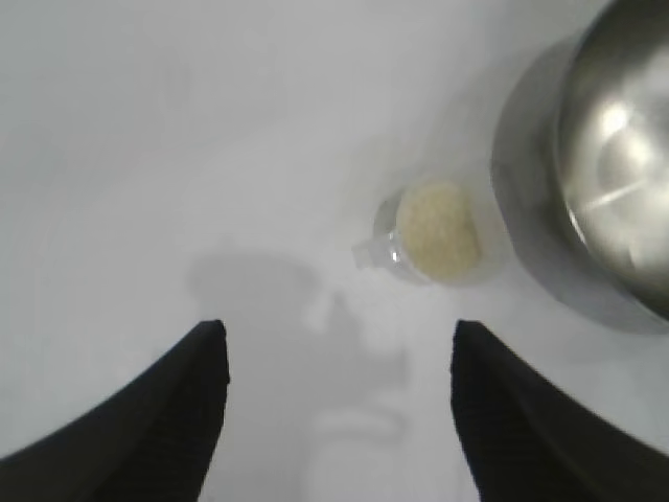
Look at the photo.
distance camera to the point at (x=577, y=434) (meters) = 0.078
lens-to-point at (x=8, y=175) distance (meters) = 0.391
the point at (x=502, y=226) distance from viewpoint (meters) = 0.392
